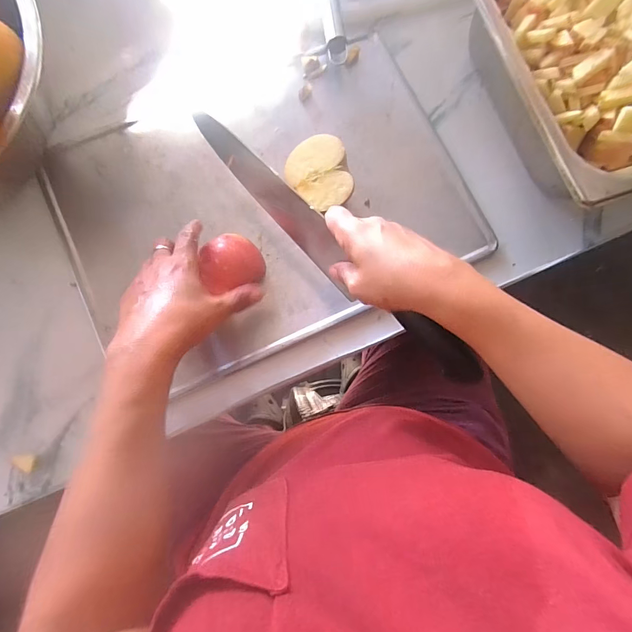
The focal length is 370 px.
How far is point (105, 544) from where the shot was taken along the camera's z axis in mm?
247

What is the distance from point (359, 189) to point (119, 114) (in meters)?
0.30

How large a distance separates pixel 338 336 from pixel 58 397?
1.004ft

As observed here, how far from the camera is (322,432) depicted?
0.33 meters

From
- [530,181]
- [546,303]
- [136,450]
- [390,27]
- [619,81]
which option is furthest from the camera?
[546,303]

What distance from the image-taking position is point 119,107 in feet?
1.47

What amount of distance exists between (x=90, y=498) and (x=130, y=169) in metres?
0.36

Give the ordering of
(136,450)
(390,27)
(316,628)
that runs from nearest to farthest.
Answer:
(316,628) → (136,450) → (390,27)

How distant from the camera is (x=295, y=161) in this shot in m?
0.41

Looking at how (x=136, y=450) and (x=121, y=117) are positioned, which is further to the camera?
(x=121, y=117)

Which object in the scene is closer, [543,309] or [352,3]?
[352,3]

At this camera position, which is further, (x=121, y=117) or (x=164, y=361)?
(x=121, y=117)

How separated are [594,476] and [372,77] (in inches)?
18.91

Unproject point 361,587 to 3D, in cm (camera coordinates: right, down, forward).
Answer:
(2.2, 13.0, 17.7)

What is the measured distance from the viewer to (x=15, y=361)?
394 millimetres

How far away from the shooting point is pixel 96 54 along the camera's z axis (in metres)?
0.47

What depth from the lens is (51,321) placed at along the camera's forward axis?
40.1 cm

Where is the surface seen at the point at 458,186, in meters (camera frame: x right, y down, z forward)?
(0.171, -0.155, 0.443)

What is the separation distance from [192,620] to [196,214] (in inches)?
14.90

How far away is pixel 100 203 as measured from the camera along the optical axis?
42.8cm

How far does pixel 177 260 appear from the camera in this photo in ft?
1.09

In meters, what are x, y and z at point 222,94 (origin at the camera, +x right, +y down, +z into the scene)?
(-0.116, -0.275, 0.458)

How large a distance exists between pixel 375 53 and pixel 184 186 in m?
0.30
